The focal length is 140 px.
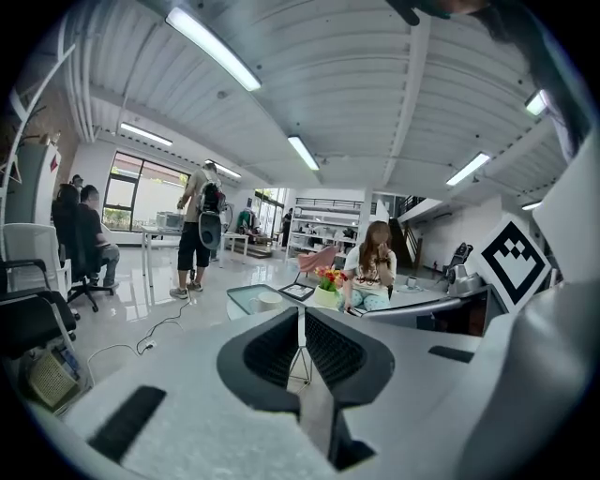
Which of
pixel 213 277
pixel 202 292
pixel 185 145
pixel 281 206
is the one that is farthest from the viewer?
pixel 281 206

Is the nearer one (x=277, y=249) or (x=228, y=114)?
(x=228, y=114)

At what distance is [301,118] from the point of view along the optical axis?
1.911 meters

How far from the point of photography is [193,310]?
1247 millimetres

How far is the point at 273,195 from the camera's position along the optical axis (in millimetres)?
5667

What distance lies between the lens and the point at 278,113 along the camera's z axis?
181.6cm

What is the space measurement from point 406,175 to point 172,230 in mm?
4926

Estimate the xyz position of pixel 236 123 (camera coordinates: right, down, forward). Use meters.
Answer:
(-1.173, -2.139, 2.059)

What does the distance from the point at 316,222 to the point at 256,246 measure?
8.311 feet

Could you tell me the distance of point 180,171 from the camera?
356.2cm

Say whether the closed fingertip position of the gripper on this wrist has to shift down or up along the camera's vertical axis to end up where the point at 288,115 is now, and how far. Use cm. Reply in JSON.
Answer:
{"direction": "up", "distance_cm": 205.3}

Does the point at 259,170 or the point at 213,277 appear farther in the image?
the point at 259,170

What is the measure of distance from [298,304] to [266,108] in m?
2.419

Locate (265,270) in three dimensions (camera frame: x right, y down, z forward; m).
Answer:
(-0.811, 0.746, 3.239)

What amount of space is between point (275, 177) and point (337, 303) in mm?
4783

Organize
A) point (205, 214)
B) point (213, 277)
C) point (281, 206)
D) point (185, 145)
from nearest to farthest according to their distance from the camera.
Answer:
point (205, 214) < point (213, 277) < point (185, 145) < point (281, 206)

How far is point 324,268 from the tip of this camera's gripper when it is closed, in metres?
0.587

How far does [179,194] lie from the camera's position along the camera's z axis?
381.8 cm

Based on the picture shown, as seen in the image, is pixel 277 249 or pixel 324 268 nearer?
pixel 324 268

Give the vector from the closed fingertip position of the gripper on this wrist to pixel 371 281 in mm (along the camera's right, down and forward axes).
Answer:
(610, 319, 1015)

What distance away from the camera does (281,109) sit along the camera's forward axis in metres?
1.734

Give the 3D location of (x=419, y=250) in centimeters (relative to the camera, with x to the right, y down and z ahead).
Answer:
(482.8, 48.6, 474.7)

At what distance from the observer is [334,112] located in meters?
1.670

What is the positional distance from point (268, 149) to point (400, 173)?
3.292m

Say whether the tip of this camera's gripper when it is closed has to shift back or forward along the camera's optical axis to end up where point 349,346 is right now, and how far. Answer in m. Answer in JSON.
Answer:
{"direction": "back", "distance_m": 0.052}

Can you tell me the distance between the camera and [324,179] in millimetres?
4240

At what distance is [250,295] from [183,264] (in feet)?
4.577
